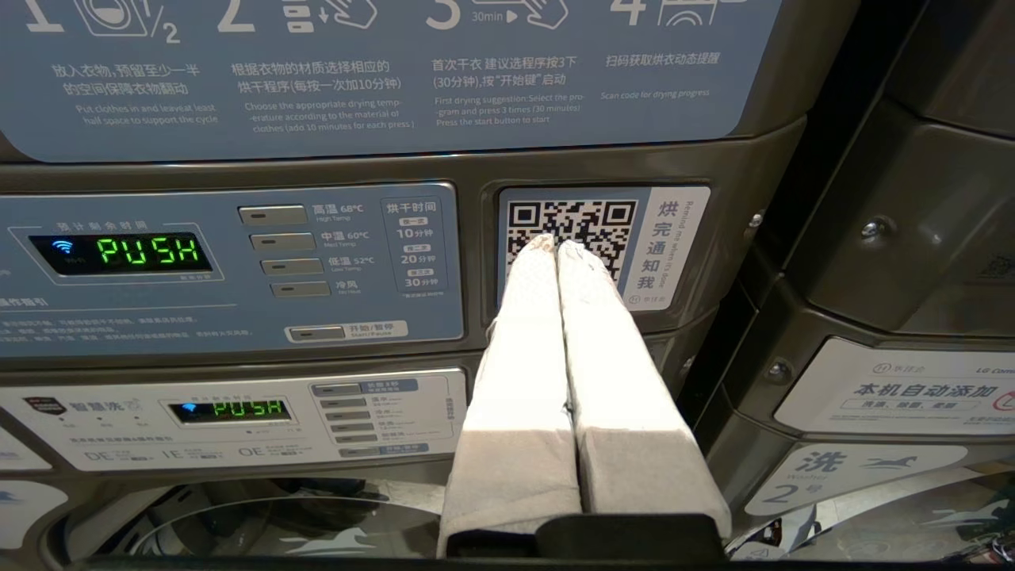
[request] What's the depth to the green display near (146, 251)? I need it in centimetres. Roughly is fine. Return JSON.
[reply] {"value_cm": 23}
